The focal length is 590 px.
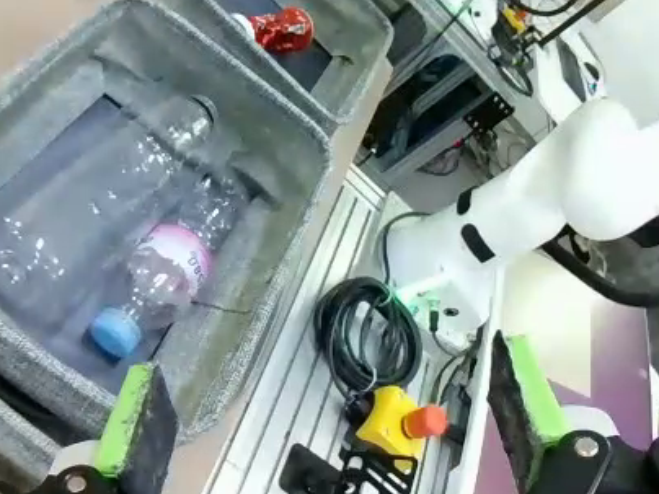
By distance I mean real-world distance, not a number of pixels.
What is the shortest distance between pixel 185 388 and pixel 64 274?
12.6cm

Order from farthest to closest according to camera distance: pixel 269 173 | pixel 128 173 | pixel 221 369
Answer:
1. pixel 269 173
2. pixel 128 173
3. pixel 221 369

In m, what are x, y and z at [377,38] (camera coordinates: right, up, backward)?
(0.064, 0.268, -0.730)

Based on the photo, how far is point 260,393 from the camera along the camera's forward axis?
0.512 m

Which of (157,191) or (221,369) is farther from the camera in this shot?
(157,191)

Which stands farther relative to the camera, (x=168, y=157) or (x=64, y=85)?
(x=168, y=157)

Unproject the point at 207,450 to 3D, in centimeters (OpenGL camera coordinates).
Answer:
(-9.5, -16.3, -44.7)

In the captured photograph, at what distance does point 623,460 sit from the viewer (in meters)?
0.097

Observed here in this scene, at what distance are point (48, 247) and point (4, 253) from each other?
3.6cm

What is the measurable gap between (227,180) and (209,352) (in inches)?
6.60

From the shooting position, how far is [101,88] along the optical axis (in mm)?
488

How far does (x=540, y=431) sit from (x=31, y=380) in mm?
309

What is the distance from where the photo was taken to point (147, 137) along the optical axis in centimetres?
50.3

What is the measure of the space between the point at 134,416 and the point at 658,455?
10.2cm

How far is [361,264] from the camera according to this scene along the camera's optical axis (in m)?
0.667

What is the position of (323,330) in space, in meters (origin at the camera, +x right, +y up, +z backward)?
(-0.005, -0.081, -0.570)

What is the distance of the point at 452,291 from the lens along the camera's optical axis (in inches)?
25.90

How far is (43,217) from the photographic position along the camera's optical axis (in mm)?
416

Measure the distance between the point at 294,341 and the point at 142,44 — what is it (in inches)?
12.35

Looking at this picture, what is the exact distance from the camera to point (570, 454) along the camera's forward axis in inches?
3.70

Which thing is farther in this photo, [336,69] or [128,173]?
[336,69]

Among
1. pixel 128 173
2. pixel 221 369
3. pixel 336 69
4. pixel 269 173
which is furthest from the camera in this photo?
pixel 336 69

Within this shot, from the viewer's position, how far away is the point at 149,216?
480mm
